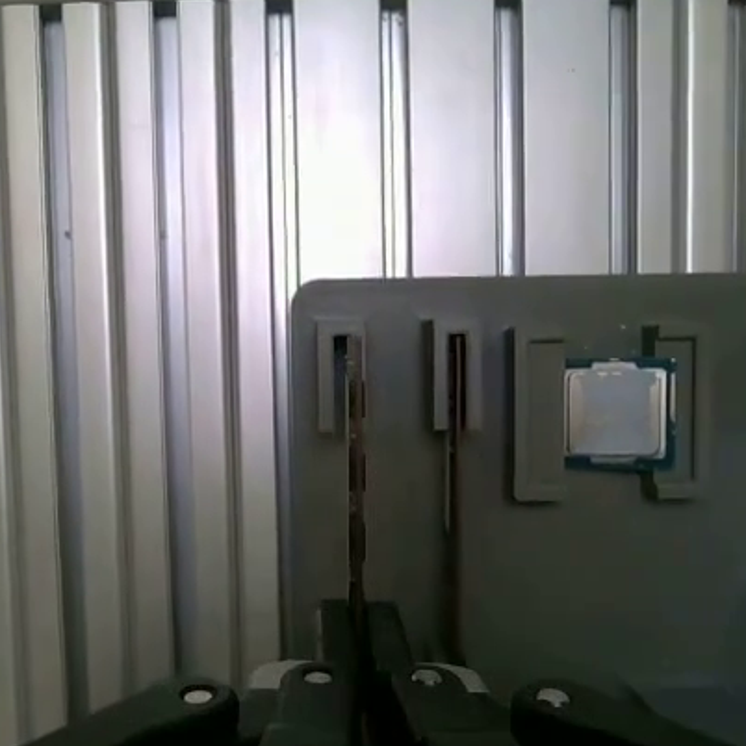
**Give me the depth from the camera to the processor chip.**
239 millimetres

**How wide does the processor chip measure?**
34 millimetres

